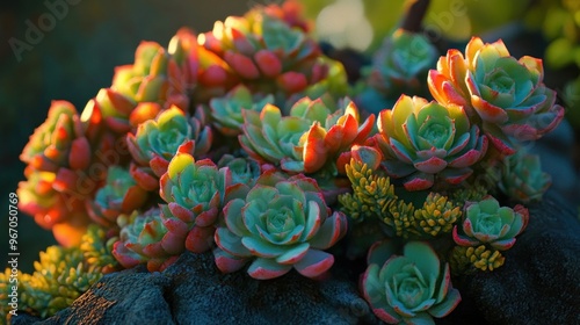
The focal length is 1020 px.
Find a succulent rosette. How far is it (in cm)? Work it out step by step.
Position in the image: (498, 92)
Opposite edges: (440, 58), (556, 125)
Apparent span = √((556 - 440)² + (125 - 58)²) = 134 px
Physical span ≈ 7.5 cm
Depth = focal length · physical span / apparent span = 1020 · 7.5 / 134 = 57.1 cm
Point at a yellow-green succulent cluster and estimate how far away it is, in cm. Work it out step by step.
Position in the image: (393, 207)
Opposite edges: (347, 175), (452, 226)
Apparent span = √((452 - 347)² + (226 - 175)²) = 117 px
Physical span ≈ 6.5 cm
Depth = focal length · physical span / apparent span = 1020 · 6.5 / 117 = 56.7 cm
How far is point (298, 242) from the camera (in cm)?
53.8
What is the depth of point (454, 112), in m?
0.57
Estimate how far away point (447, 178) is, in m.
0.57
